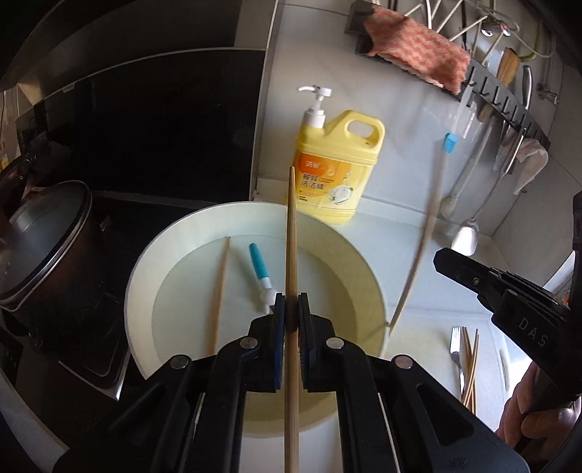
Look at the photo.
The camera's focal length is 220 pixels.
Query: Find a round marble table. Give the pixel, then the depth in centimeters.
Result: I can't find the round marble table in this picture.
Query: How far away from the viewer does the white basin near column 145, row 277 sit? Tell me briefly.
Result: The depth is 21.9cm.
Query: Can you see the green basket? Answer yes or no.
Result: no
